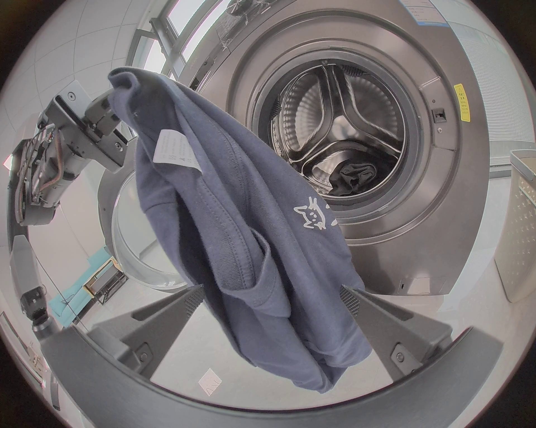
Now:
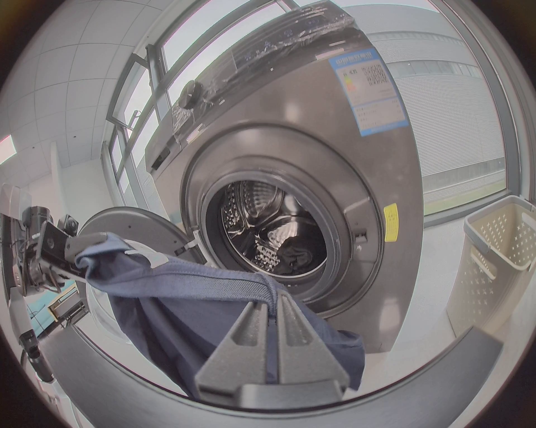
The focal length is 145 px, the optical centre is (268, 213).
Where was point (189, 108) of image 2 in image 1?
[240, 13]
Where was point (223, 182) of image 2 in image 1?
[284, 70]
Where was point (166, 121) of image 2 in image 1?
[208, 36]
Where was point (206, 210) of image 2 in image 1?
[259, 113]
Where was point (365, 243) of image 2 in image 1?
[445, 123]
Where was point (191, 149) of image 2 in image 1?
[243, 48]
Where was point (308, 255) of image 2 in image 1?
[372, 169]
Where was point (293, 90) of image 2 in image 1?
out of view
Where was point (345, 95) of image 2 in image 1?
out of view
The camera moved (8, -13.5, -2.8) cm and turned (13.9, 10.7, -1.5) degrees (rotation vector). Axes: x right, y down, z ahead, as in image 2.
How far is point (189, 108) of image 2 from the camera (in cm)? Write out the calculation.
Match in image 1: (240, 13)
Lens distortion: too large to triangulate
Depth: about 21.9 cm
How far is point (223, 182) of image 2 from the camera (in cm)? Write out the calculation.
Match in image 1: (284, 70)
Lens distortion: too large to triangulate
Depth: about 26.7 cm
